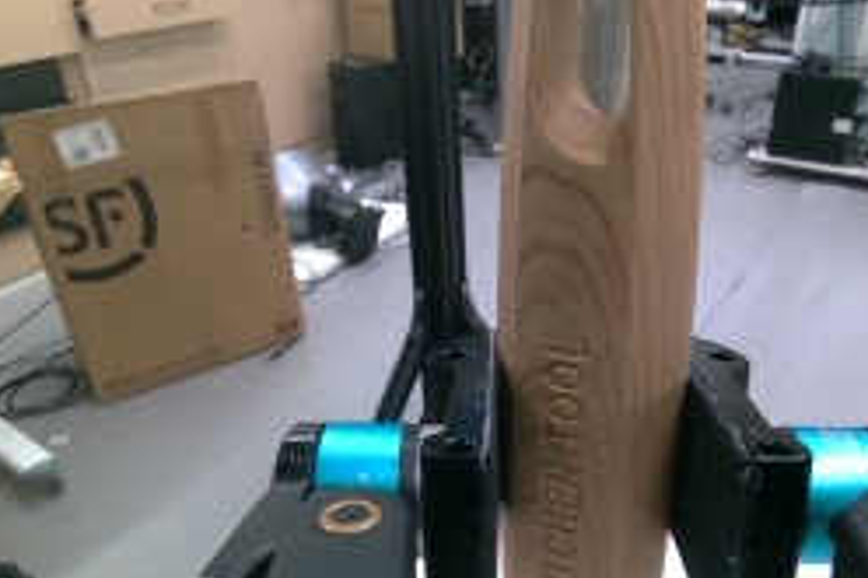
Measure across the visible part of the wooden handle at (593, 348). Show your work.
True span ≈ 2.3 cm
Edge pixels: (501, 345), (686, 352)
Span in the image = √((686 − 501)² + (352 − 345)²) = 185 px
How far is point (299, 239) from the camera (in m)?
2.45
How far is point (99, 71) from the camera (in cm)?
232.0
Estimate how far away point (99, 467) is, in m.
1.58
